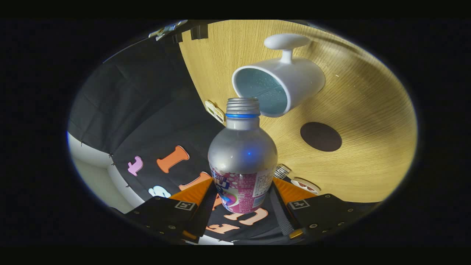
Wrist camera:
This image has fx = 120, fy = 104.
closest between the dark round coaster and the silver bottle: silver bottle
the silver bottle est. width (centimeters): 5.9
